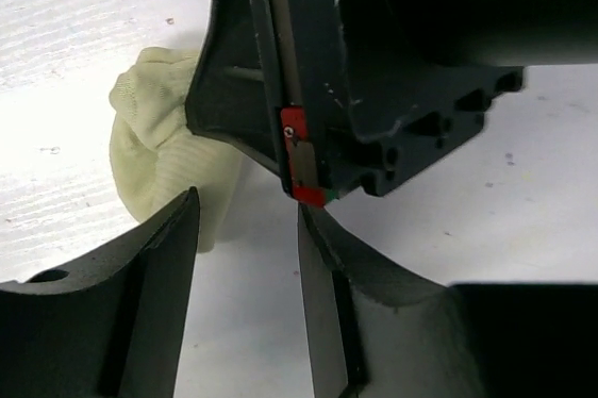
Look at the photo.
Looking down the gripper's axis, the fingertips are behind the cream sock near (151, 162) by 2.3cm.
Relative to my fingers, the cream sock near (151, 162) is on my left.
